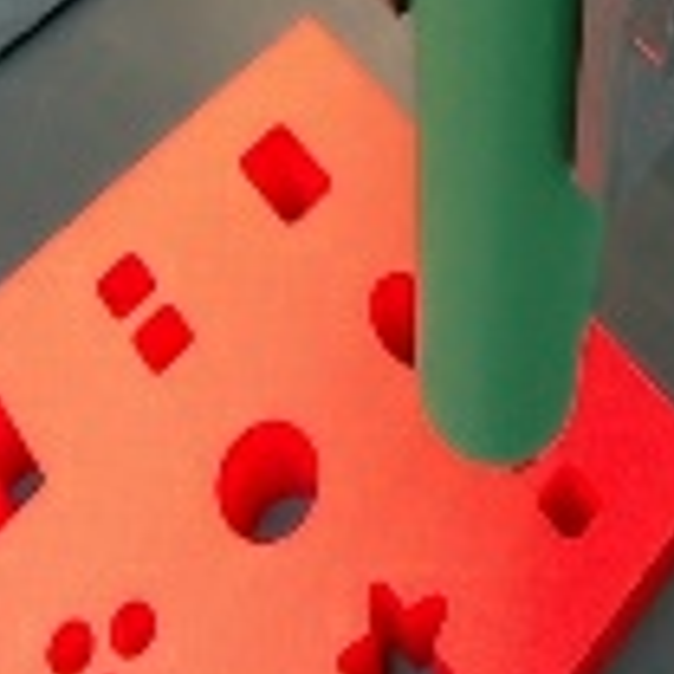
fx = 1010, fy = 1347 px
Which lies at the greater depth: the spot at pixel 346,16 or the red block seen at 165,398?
spot at pixel 346,16
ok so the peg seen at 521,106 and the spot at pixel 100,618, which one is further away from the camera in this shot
spot at pixel 100,618
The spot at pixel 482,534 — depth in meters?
0.340
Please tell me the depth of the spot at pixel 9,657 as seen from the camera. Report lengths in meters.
0.346
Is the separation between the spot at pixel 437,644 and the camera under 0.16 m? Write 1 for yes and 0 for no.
0
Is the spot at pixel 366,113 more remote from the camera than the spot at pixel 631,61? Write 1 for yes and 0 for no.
1
